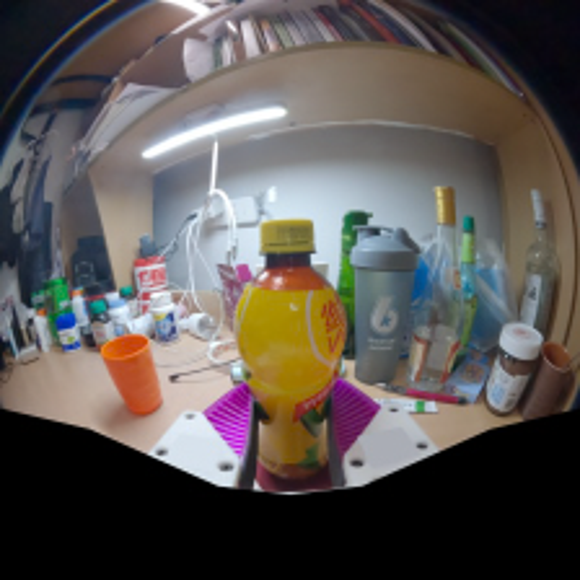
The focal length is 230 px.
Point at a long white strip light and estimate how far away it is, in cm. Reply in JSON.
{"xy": [249, 117], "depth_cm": 27.4}
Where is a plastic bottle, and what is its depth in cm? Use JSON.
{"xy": [291, 322], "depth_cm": 8.4}
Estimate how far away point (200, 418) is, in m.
0.09
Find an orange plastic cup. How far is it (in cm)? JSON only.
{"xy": [128, 358], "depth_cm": 19.7}
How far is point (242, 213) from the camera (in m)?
0.61
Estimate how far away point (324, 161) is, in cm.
51.7
